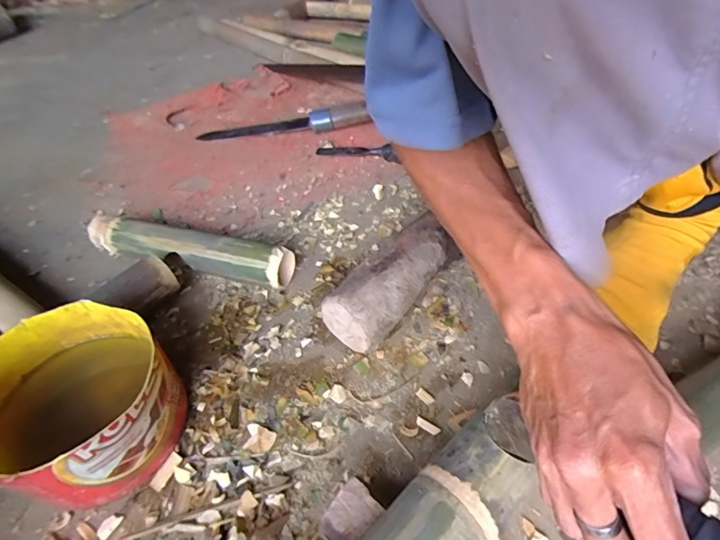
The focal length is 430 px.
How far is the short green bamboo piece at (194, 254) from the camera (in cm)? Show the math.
Edges: (87, 230), (295, 270)
Physical size ≈ 27.1 cm
Size in pixels = √((295 − 87)² + (270 − 230)²) = 212 px
Depth = focal length × physical size ÷ size in pixels = 430 × 27.1 ÷ 212 = 55.0 cm
